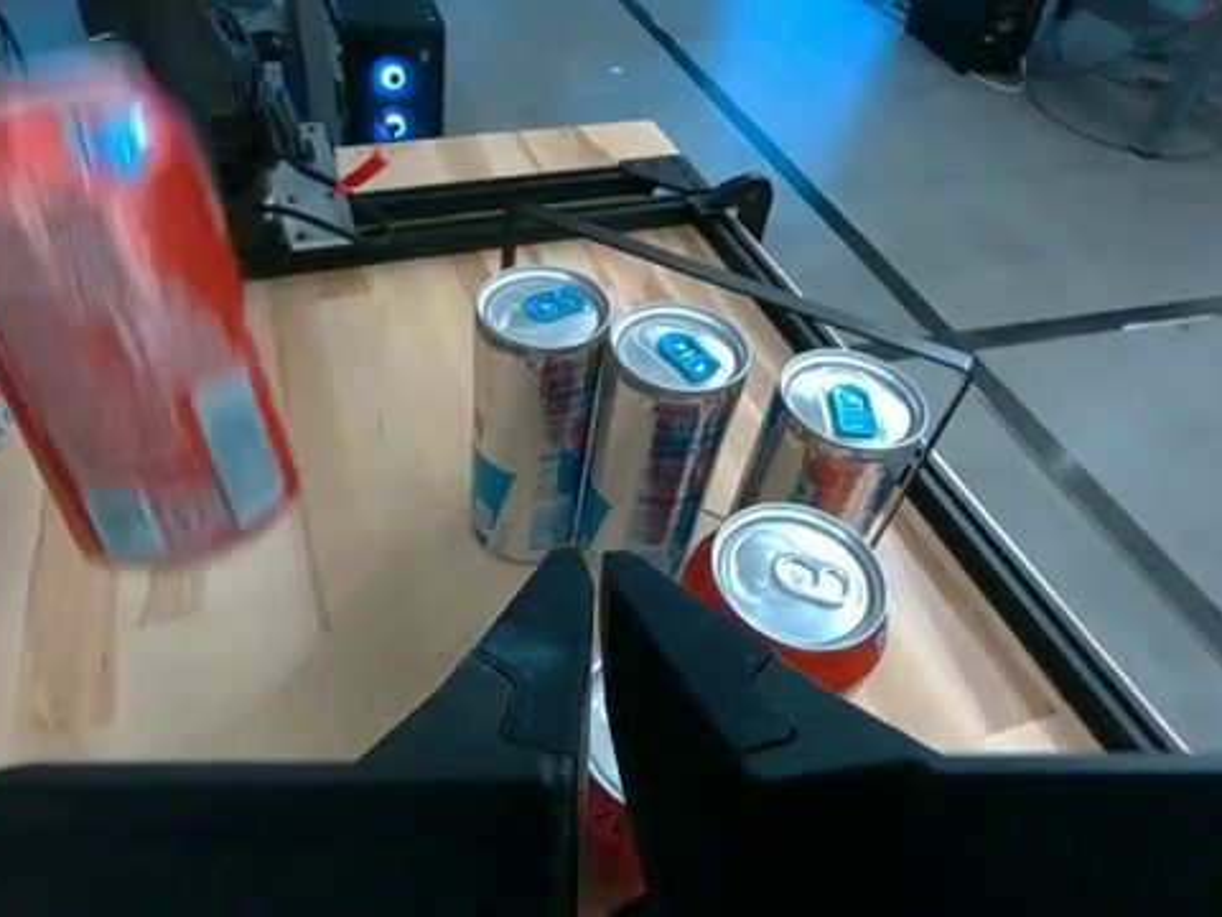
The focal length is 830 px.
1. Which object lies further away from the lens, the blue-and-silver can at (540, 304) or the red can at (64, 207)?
That would be the blue-and-silver can.
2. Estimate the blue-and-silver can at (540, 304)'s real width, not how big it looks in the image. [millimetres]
I'd say 48 mm.
